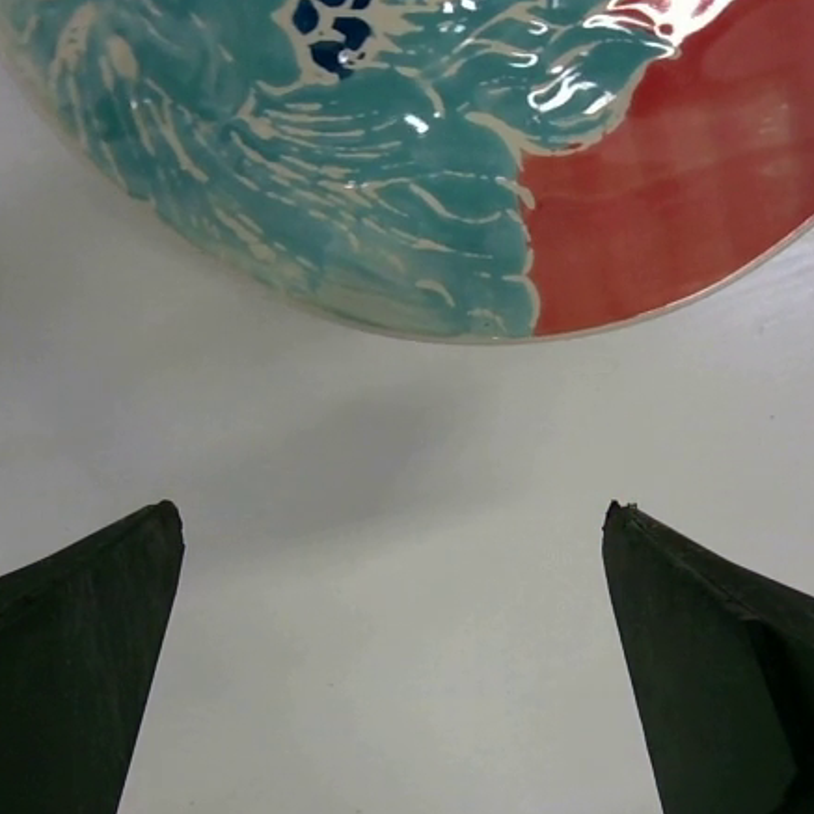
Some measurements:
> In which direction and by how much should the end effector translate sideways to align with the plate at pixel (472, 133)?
That's 0.019 meters right.
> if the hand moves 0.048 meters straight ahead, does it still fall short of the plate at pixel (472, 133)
yes
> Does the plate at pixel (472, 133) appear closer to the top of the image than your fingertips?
Yes.
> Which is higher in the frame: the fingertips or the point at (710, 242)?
The point at (710, 242) is higher in the frame.
